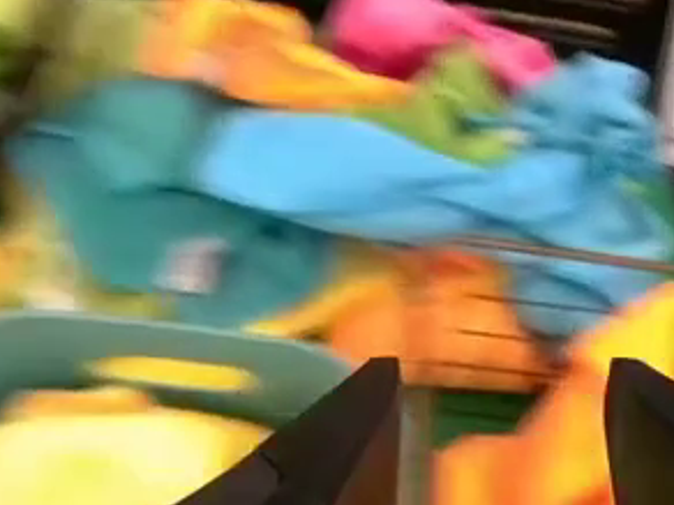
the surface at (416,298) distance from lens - 15.6 inches
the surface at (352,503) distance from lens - 2.8 inches
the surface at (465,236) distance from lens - 14.7 inches
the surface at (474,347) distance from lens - 15.3 inches
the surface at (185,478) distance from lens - 10.4 inches
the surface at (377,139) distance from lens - 15.0 inches
